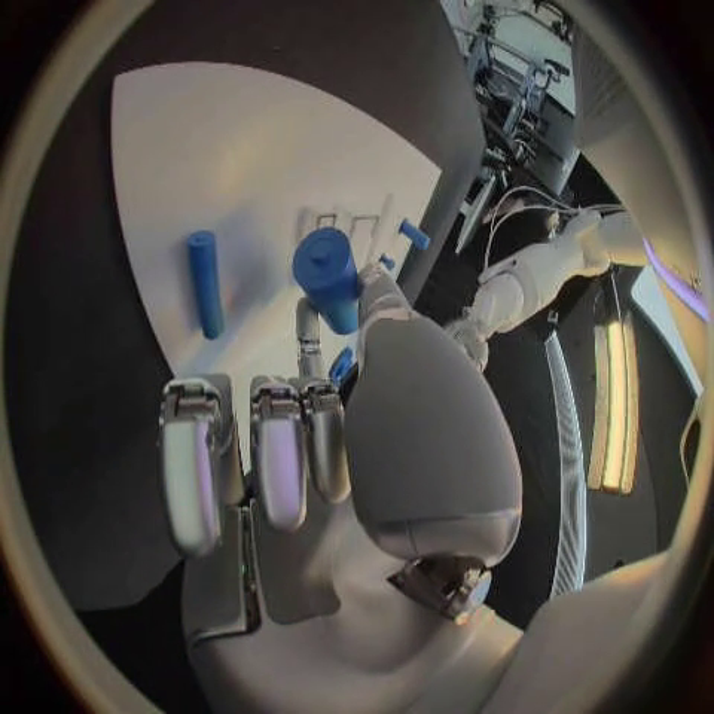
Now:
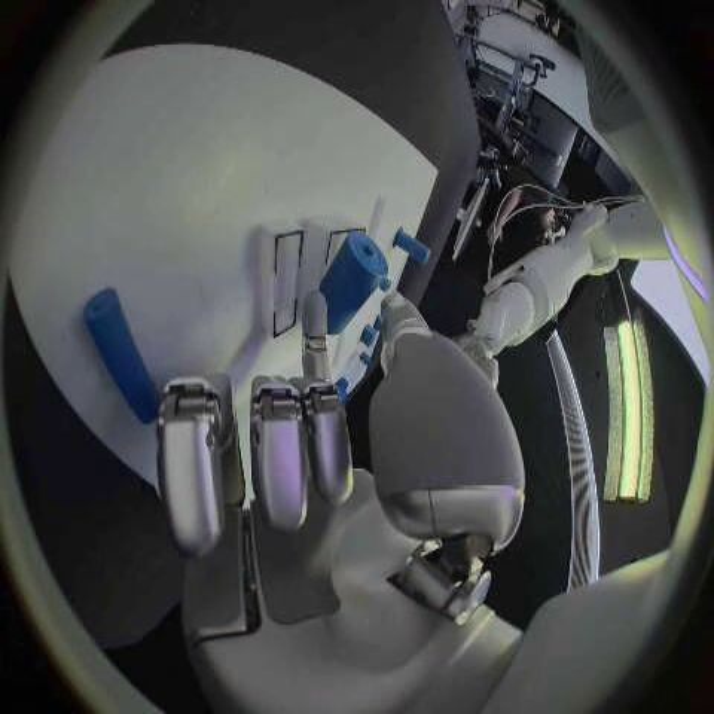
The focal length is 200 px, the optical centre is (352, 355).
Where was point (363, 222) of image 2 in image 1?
[377, 211]
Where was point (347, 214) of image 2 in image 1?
[365, 204]
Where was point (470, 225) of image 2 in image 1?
[475, 219]
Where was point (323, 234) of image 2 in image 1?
[348, 218]
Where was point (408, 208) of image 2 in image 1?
[412, 203]
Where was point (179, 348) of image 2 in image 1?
[240, 289]
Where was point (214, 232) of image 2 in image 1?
[278, 208]
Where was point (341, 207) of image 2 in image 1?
[360, 199]
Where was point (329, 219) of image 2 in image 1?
[352, 207]
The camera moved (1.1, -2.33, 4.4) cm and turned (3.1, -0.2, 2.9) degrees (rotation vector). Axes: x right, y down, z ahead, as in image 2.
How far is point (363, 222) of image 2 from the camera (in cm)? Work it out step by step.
In image 1: (377, 211)
Lens distortion: too large to triangulate
Estimated depth ≈ 16.2 cm
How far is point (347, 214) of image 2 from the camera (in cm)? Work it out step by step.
In image 1: (365, 204)
Lens distortion: too large to triangulate
Estimated depth ≈ 14.1 cm
